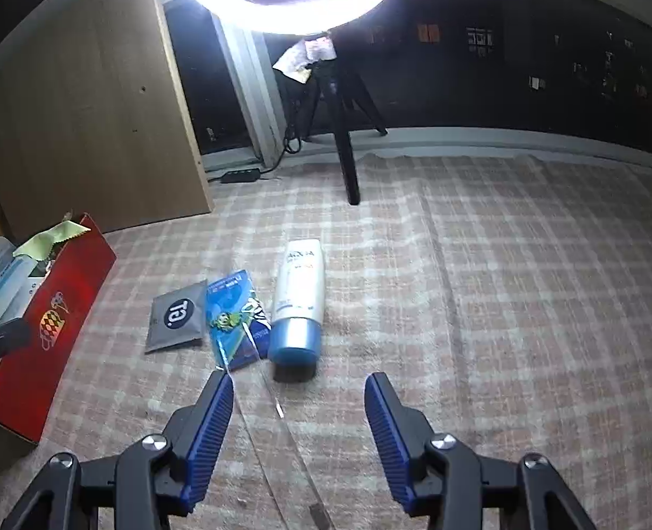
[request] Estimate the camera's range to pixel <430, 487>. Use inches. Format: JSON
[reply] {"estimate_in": 2.5}
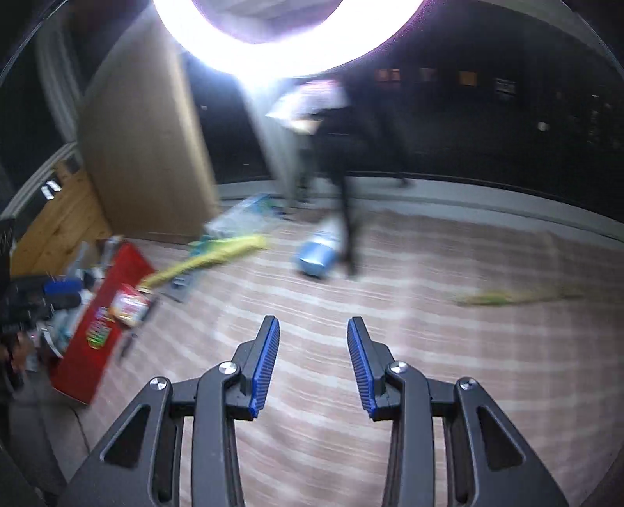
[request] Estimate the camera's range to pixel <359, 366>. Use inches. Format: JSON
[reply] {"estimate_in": 3.3}
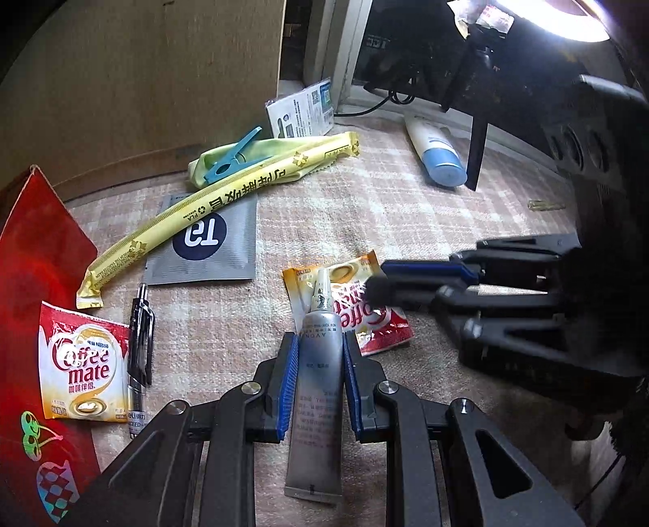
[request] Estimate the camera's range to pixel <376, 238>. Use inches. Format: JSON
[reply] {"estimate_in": 6.8}
